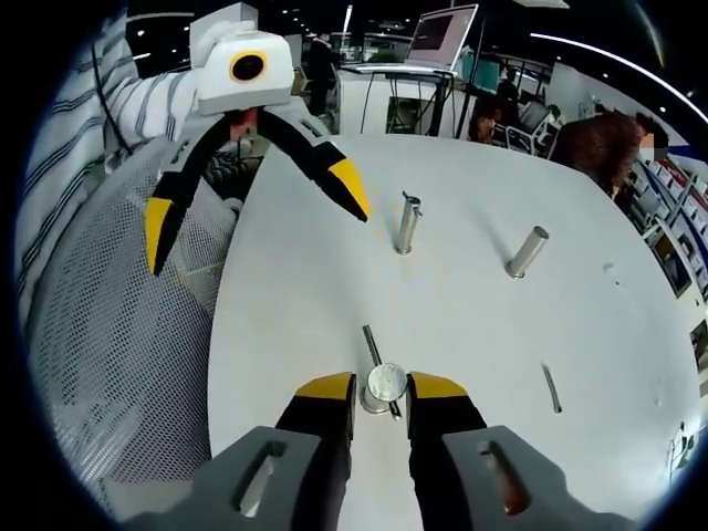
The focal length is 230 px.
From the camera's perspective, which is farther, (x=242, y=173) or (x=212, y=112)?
(x=242, y=173)

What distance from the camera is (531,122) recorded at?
1.459 m

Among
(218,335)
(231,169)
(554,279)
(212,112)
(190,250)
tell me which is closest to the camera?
(212,112)

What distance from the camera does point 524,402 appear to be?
0.478 ft

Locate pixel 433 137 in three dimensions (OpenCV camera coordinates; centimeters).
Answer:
(15.7, -32.5, 49.2)

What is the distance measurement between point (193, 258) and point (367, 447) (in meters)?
0.254

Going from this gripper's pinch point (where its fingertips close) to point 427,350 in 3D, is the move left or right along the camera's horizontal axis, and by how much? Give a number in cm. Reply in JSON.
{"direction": "right", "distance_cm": 4.4}

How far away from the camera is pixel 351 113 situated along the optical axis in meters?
1.651

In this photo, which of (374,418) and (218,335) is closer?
(374,418)

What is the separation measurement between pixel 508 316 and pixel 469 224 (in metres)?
0.136

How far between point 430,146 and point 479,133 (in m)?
1.752

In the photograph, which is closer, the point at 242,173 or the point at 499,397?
the point at 499,397

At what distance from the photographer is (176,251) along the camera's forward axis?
0.190m

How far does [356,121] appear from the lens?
1707mm

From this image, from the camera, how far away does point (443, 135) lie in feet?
5.729

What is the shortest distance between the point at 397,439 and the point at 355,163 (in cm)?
38.7

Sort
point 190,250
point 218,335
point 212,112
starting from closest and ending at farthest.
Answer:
point 212,112, point 218,335, point 190,250

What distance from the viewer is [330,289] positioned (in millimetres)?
211

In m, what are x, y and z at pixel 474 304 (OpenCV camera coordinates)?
(0.101, 0.033, 0.208)

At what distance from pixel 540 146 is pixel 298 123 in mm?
3621

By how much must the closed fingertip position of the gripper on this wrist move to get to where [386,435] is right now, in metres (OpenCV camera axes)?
(0.008, 0.054, 0.010)

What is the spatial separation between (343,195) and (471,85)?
1840 mm

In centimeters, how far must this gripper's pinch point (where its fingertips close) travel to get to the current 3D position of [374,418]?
4.7

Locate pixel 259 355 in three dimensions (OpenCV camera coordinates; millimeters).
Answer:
(-89, 69, 167)

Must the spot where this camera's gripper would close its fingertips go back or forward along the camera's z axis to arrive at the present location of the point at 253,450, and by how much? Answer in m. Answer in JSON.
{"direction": "back", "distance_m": 0.079}

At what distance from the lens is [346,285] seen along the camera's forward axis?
0.704 ft

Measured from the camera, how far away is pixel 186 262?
0.201 meters
